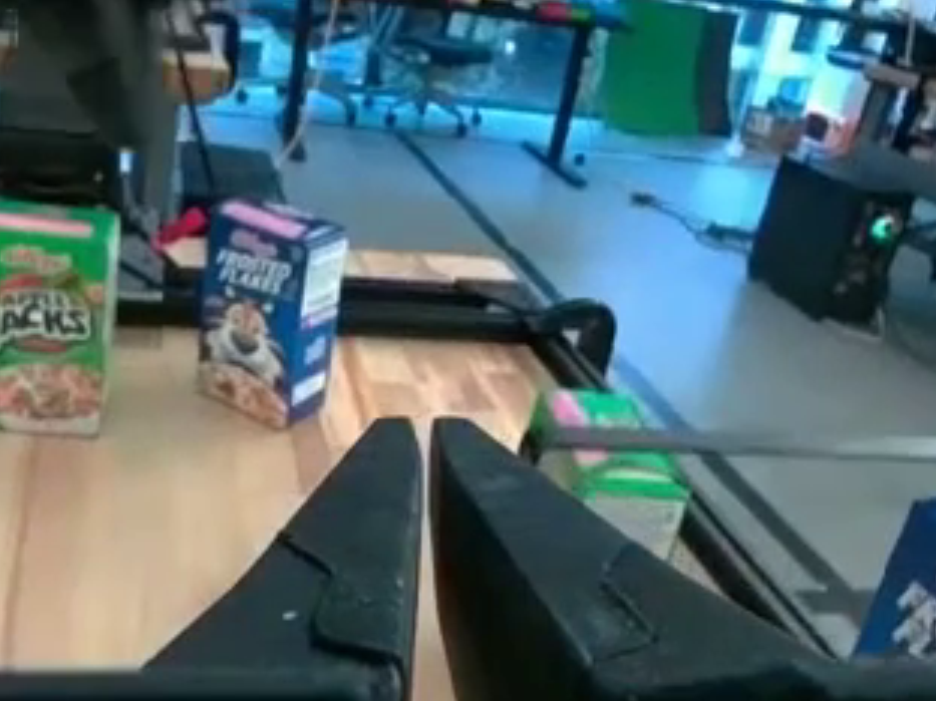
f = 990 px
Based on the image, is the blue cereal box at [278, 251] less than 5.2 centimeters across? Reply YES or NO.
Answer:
NO.
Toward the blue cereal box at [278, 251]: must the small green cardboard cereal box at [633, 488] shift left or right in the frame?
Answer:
left
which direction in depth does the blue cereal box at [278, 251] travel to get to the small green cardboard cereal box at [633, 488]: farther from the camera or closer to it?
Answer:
closer
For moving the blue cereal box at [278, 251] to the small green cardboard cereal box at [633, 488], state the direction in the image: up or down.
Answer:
down
